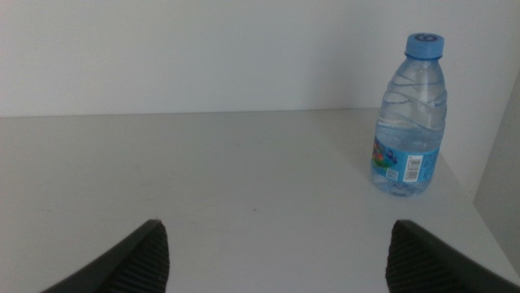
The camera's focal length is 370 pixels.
* **the bottle at x=410, y=122 fingertip range:** 27.9 cm
